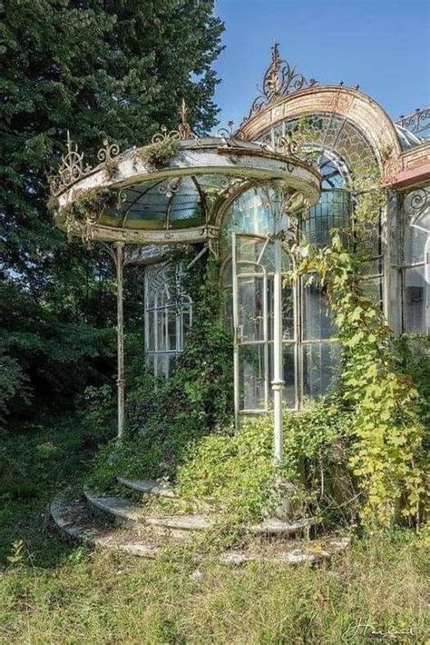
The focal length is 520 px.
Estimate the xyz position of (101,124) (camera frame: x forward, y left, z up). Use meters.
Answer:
(8.11, 1.78, 3.08)

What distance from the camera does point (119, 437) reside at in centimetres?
588

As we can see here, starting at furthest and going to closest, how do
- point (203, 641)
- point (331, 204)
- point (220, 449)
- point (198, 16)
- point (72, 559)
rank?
point (198, 16) → point (331, 204) → point (220, 449) → point (72, 559) → point (203, 641)

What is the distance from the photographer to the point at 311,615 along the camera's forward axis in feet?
9.23

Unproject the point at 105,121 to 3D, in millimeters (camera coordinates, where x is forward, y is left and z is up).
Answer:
(8094, 1705, 3134)

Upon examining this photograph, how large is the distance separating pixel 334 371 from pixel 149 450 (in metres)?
2.17

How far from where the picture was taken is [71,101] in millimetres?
7801

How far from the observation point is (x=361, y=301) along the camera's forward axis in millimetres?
3996

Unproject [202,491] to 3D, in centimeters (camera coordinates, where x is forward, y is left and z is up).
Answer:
(419, 10, -136)

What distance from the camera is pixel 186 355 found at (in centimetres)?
589

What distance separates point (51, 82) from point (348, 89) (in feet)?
14.2

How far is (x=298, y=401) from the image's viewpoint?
19.1ft

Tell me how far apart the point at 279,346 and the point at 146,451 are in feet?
6.34

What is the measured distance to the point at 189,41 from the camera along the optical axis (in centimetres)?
967

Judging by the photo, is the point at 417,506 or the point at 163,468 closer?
the point at 417,506

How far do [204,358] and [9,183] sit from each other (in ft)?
14.1

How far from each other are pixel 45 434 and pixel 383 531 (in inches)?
230

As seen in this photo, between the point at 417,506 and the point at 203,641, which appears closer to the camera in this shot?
the point at 203,641

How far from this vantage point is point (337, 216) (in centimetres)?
590

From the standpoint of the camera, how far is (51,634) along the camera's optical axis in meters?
2.78

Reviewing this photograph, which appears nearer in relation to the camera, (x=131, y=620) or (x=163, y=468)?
(x=131, y=620)

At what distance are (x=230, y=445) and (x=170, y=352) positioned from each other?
3.17 meters

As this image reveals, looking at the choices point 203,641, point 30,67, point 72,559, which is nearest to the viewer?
point 203,641
